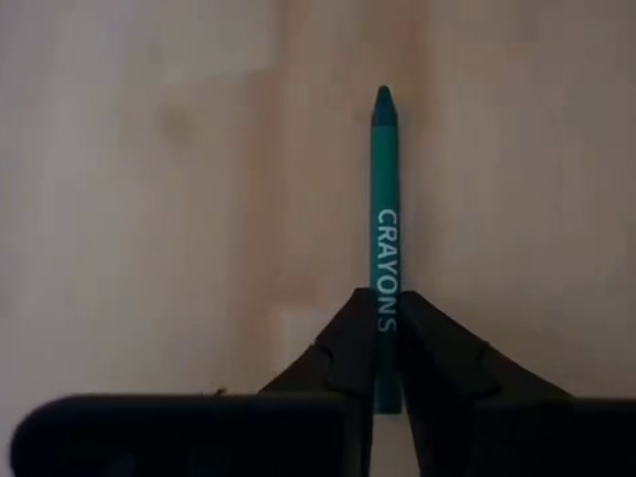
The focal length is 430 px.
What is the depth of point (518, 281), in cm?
11.1
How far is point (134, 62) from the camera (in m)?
0.158
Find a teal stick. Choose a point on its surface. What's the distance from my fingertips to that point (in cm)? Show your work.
Where the fingertips would meet: pixel (393, 317), depth ~ 11.0 cm
Teal stick: pixel (384, 220), depth ~ 11.0 cm
Forward = object depth - fingertip depth = 11.0 - 11.0 = 0.0 cm
Right of the fingertips ~ -0.2 cm
Down from the fingertips ~ -2.5 cm
Distance = sqrt(forward**2 + right**2 + down**2) = sqrt(0.0**2 + (-0.2)**2 + (-2.5)**2) = 2.5 cm
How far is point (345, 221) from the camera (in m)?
0.125
